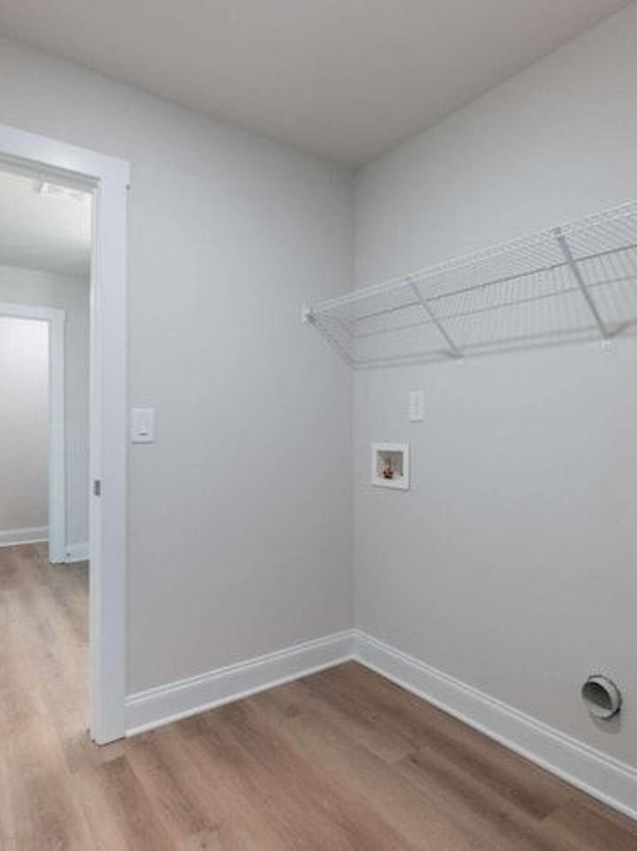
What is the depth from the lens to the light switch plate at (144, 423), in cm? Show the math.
Edges: (143, 407), (142, 443)
Physical size parallel to the image plane ≈ 13.6 cm
Size in pixels = √((143 − 142)² + (443 − 407)²) = 36 px
Focal length ≈ 530 px
Distance = focal length × physical size ÷ size in pixels = 530 × 13.6 ÷ 36 = 200.2 cm
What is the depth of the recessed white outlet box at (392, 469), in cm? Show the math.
Edges: (390, 443), (390, 488)
Physical size parallel to the image plane ≈ 20.8 cm
Size in pixels = 488 − 443 = 45 px
Distance = focal length × physical size ÷ size in pixels = 530 × 20.8 ÷ 45 = 245.0 cm
